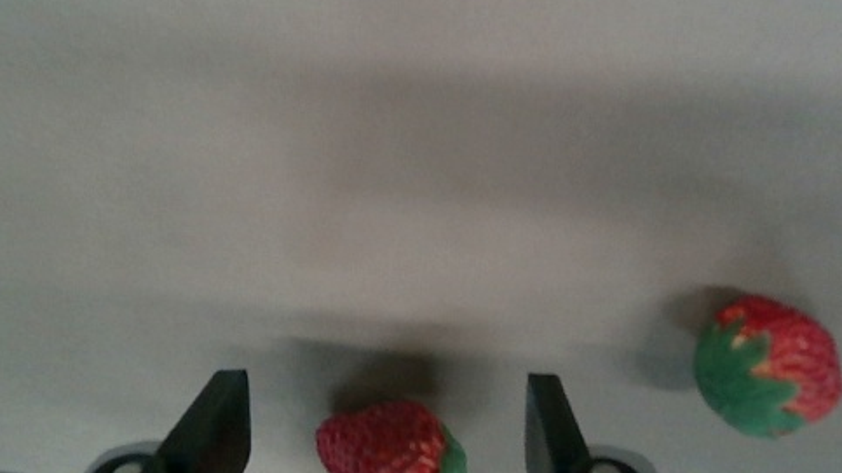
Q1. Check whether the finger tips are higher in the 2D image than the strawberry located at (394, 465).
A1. yes

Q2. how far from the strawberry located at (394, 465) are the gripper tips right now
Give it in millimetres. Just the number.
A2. 14

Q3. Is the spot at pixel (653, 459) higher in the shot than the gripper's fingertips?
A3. no

